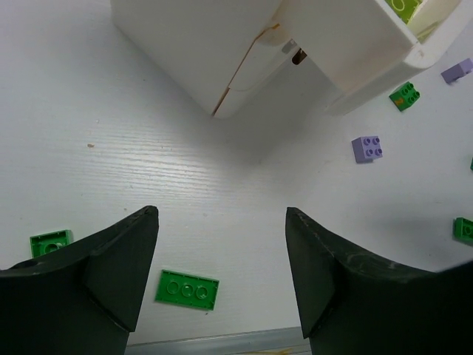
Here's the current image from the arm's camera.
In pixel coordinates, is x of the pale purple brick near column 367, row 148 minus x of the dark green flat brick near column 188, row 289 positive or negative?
positive

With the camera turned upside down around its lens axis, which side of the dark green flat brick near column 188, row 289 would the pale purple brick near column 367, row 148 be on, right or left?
left

